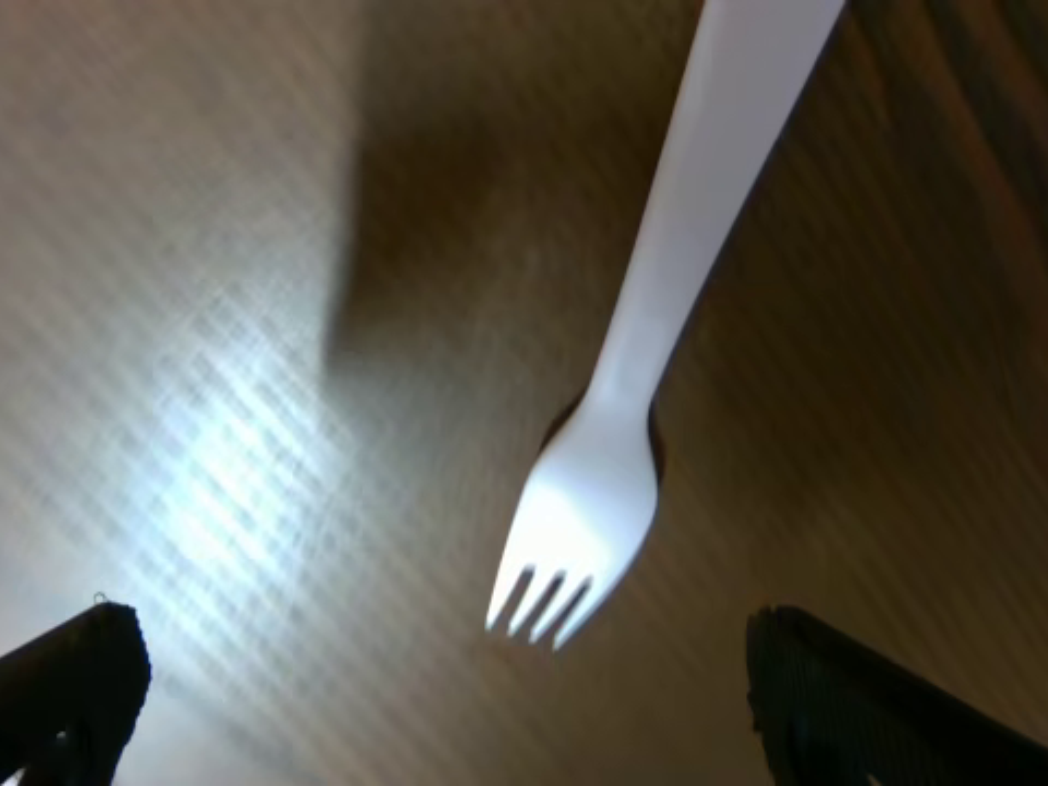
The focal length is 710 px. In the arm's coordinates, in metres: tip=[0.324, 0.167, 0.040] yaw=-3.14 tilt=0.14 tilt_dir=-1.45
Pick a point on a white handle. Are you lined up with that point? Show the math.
White handle: at (760, 36)
Where the gripper would land: (439, 480)
Error right in the picture: about 0.052 m
Error up in the picture: about 0.082 m
Picture right, in the arm's axes = (cos(yaw), sin(yaw)) = (cos(-3.14), sin(-3.14)) = (-1.000, -0.002)
Picture up, in the arm's axes = (-sin(yaw), cos(yaw)) = (0.002, -1.000)
Move = error right * picture right + error up * picture up = 0.052 * (-1.000, -0.002) + 0.082 * (0.002, -1.000) = (-0.052, -0.082) m
Goal = tip + move = (0.324, 0.167) + (-0.052, -0.082) = (0.272, 0.085) m
Distance to move = sqrt((-0.052)^2 + (-0.082)^2) = 0.097 m
Lined up (within 0.02 m)? 0.097 >= 0.02, so no
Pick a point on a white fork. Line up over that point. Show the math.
White fork: at (586, 511)
Where the gripper would land: (439, 480)
Error right in the picture: about 0.028 m
Error up in the picture: about -0.002 m
Picture right, in the arm's axes = (cos(yaw), sin(yaw)) = (cos(-3.14), sin(-3.14)) = (-1.000, -0.002)
Picture up, in the arm's axes = (-sin(yaw), cos(yaw)) = (0.002, -1.000)
Move = error right * picture right + error up * picture up = 0.028 * (-1.000, -0.002) + (-0.002) * (0.002, -1.000) = (-0.028, 0.002) m
Goal = tip + move = (0.324, 0.167) + (-0.028, 0.002) = (0.296, 0.169) m
Distance to move = sqrt((-0.028)^2 + 0.002^2) = 0.028 m
Lined up to begin with (within 0.02 m)? 0.028 >= 0.02, so no
